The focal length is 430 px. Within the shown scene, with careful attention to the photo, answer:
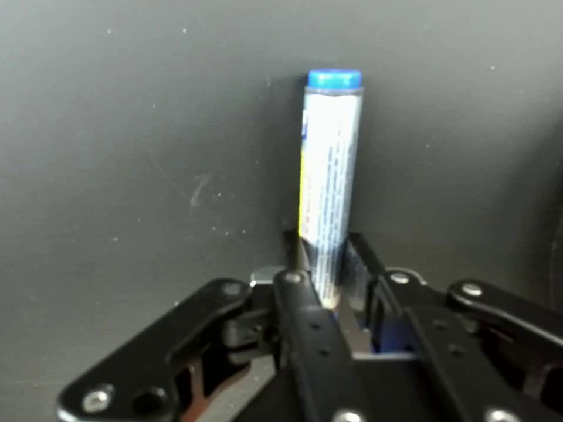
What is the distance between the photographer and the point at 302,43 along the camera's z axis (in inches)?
6.11

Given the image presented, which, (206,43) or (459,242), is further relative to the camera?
(459,242)

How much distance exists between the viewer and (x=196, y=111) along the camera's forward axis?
15.9cm

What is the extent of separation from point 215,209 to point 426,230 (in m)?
0.092

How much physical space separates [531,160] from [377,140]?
0.066 meters

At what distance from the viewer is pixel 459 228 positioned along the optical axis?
19.5 centimetres

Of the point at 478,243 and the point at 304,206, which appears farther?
the point at 478,243

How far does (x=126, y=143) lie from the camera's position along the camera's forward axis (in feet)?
0.526

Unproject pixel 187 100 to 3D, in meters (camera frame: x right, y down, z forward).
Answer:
(-0.035, -0.041, 0.157)

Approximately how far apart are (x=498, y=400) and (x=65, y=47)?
15.8cm

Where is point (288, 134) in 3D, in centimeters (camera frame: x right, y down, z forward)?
(0.2, -3.0, 16.8)

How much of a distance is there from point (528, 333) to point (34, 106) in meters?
0.169

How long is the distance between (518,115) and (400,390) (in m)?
0.134

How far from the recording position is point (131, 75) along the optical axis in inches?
5.94

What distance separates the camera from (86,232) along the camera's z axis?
0.568ft

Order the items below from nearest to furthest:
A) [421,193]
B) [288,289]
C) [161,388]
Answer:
[161,388]
[288,289]
[421,193]

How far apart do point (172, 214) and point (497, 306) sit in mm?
119

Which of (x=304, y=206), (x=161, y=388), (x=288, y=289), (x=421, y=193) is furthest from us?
(x=421, y=193)

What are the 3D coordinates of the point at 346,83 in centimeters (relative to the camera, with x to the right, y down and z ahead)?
(2.1, -4.1, 14.2)

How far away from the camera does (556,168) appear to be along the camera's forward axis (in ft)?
0.620

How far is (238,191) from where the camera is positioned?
175 mm

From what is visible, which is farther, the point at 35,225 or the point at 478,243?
the point at 478,243

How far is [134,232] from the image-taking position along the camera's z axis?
0.176m
